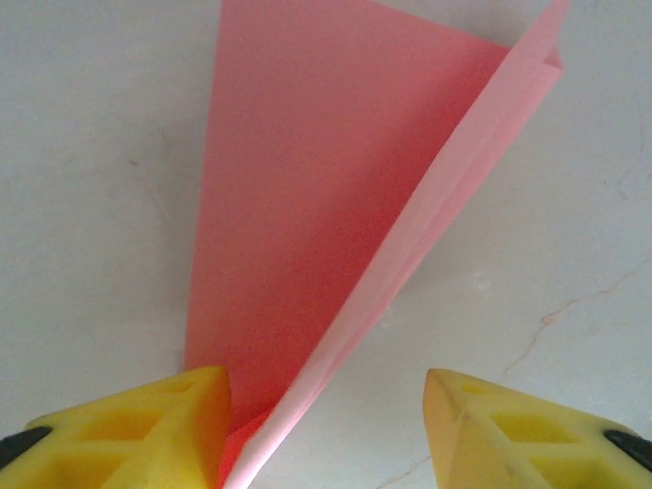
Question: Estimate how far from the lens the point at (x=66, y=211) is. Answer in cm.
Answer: 9.7cm

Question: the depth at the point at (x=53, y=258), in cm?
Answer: 10.0cm

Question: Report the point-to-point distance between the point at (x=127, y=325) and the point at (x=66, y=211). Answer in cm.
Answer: 3.4cm

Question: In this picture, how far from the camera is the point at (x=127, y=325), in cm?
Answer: 10.8cm

